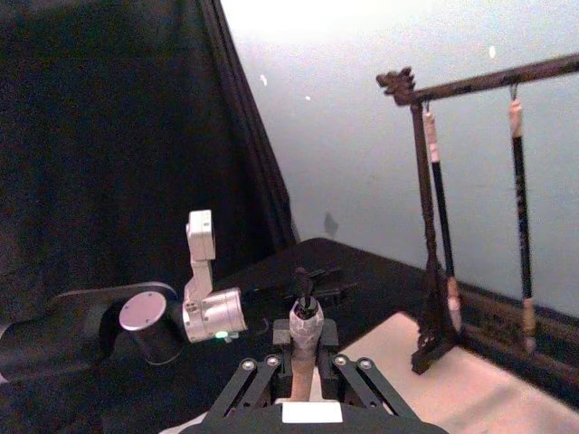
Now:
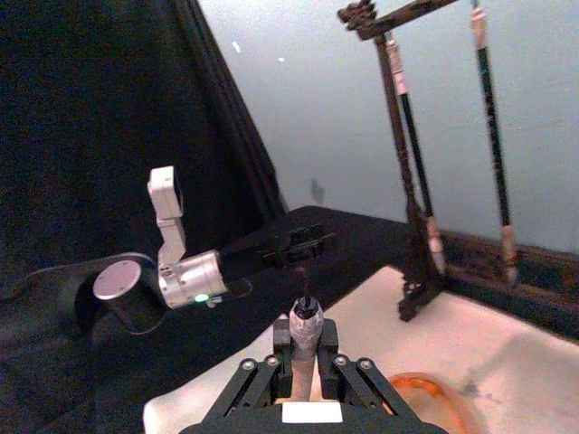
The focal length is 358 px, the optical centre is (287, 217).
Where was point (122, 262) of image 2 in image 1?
[148, 293]
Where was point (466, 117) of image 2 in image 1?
[488, 178]
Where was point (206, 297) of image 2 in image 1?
[226, 334]
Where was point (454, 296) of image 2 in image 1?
[469, 352]
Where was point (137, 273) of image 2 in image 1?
[162, 306]
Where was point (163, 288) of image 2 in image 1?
[186, 323]
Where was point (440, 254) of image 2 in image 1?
[457, 312]
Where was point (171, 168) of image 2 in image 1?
[209, 213]
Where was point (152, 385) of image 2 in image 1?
[161, 414]
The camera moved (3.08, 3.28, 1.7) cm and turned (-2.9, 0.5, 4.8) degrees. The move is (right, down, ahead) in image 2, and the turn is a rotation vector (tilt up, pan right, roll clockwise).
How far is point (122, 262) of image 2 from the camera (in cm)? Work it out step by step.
Same point in image 1: (148, 293)
Lens distortion: small
With the camera's turn undone = (148, 293) rotated by (2.9, -0.5, -4.8) degrees = (152, 286)
Shift in x = 152 - 122 = 30 px
Pixels from centre = 152 - 287 = -135 px
Depth = (focal length × move right - pixels from centre × move ahead) / shift = (358 × 3.08 - (-135) × 1.7) / 30 = (1102.64 - (-229.5)) / 30 = 1332.14 / 30 = 44.4 cm
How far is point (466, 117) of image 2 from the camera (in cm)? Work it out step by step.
Same point in image 1: (488, 178)
Lens distortion: small
With the camera's turn undone = (488, 178) rotated by (2.9, -0.5, -4.8) degrees = (481, 143)
Shift in y = 143 - 117 = 26 px
Pixels from centre = 143 - 217 = -74 px
Depth = (focal length × move down - pixels from centre × move ahead) / shift = (358 × 3.28 - (-74) × 1.7) / 26 = (1174.24 - (-125.8)) / 26 = 1300.04 / 26 = 50.0 cm
